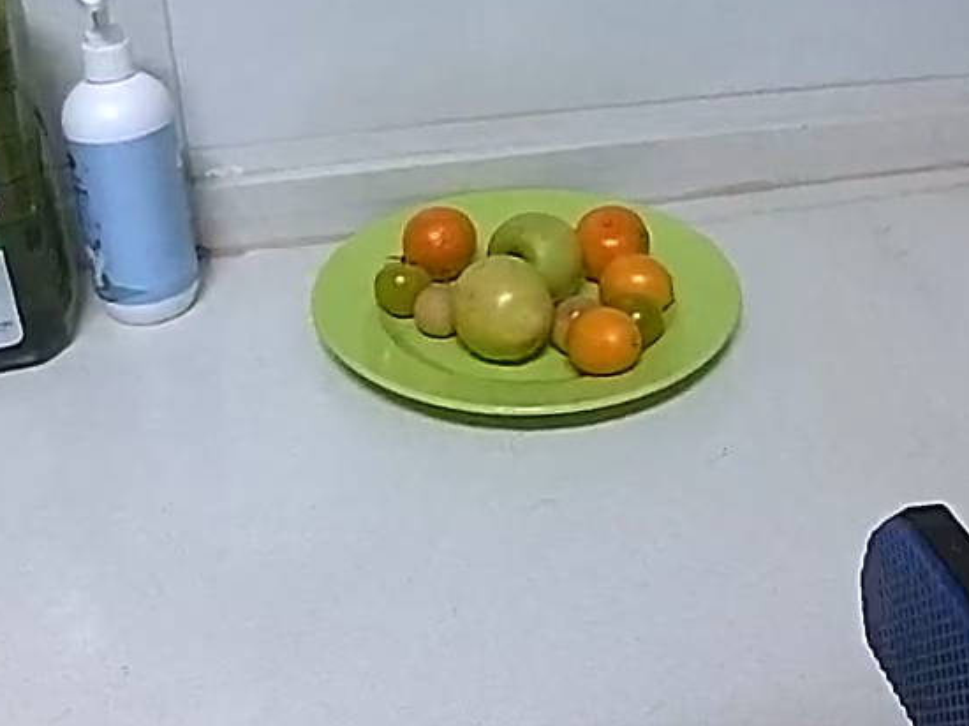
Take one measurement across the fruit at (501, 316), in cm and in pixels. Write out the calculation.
True span ≈ 5.3 cm
Edge pixels: (501, 254), (501, 363)
Span in pixels = 363 − 254 = 109 px
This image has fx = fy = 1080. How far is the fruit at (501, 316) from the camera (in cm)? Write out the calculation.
Depth = focal length × true span / span in pixels = 1080 × 5.3 / 109 = 52.5 cm
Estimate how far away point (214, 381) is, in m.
0.534
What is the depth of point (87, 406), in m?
0.520
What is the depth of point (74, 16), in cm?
60.0
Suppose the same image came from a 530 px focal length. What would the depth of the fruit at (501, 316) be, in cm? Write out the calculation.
Depth = focal length × true span / span in pixels = 530 × 5.3 / 109 = 25.8 cm
